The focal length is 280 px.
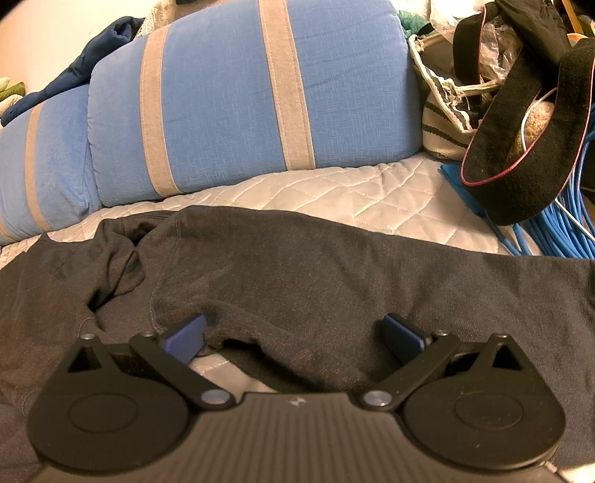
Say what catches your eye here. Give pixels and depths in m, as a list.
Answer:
- sweatshirt (316, 271): 0.189 m

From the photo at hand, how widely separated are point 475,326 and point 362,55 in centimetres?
35.7

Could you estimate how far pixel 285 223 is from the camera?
0.23m

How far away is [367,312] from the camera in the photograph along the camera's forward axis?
15.7 cm

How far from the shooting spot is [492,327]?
0.409 ft

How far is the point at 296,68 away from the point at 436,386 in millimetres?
387

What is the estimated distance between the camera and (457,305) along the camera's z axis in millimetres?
144

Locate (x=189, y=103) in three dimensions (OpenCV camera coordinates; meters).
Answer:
(-0.156, -0.218, 0.346)

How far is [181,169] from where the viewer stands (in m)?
0.39

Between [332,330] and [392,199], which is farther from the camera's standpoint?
[392,199]

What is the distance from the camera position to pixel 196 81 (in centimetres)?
33.6

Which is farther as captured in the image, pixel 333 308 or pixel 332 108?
pixel 332 108

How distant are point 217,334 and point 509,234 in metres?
0.24

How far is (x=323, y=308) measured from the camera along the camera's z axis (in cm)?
16.5

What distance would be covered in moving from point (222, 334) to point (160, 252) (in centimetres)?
16.5

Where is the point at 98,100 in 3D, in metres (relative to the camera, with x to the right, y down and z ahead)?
(-0.364, -0.280, 0.360)

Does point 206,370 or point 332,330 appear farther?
point 332,330

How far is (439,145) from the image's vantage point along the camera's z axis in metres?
0.32
